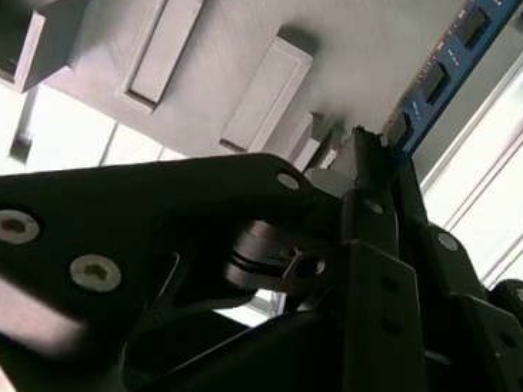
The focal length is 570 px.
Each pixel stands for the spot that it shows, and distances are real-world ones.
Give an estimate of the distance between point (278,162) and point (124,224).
4.5cm
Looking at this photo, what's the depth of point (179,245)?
10.0cm
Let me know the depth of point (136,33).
24.2cm
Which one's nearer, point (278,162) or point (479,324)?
point (479,324)
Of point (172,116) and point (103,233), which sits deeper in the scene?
point (172,116)
